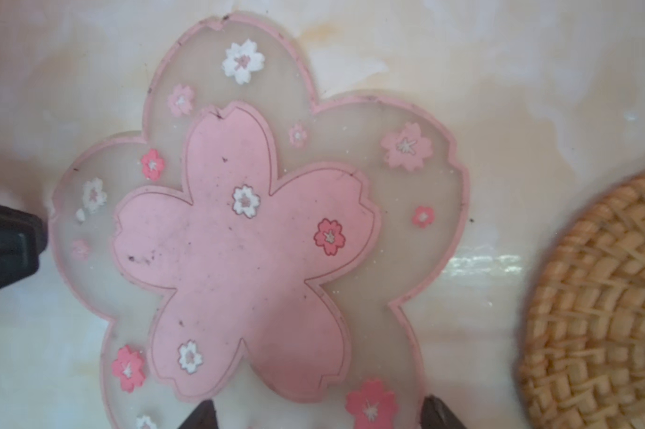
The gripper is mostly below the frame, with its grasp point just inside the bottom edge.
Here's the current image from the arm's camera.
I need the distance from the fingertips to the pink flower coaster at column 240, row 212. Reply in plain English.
The straight-line distance between the gripper tips and the pink flower coaster at column 240, row 212 is 6.7 centimeters.
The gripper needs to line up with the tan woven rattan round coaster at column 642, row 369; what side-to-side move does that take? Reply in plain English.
Compared with the fingertips, the tan woven rattan round coaster at column 642, row 369 sits off to the side by 9.1 centimeters right.
